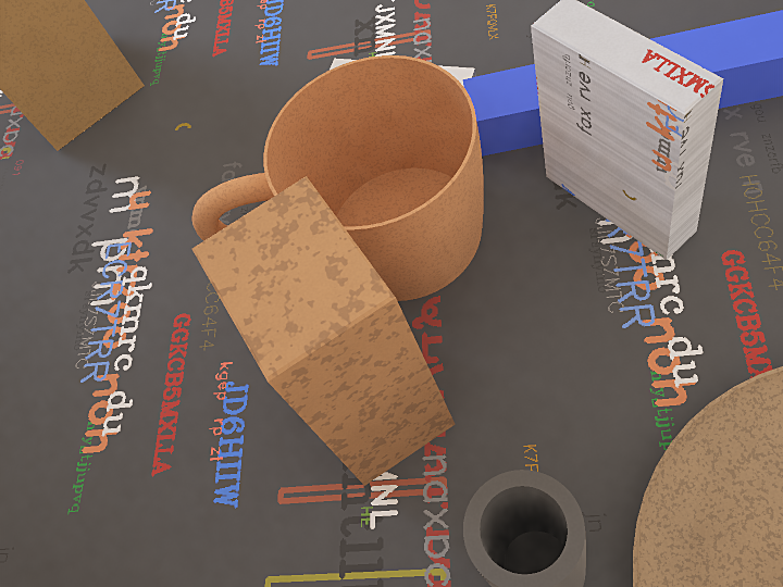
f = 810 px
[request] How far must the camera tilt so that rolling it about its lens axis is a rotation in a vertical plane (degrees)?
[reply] 58
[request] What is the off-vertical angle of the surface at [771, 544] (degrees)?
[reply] 90
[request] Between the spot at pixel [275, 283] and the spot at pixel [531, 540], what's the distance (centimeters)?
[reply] 12
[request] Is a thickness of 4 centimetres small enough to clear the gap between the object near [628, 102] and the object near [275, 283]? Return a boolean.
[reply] True
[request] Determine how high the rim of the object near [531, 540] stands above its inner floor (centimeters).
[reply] 5
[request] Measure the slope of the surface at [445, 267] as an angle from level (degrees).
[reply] 82
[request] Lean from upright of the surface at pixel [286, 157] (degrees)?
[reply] 3
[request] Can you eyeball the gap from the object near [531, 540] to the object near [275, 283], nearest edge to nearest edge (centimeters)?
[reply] 4
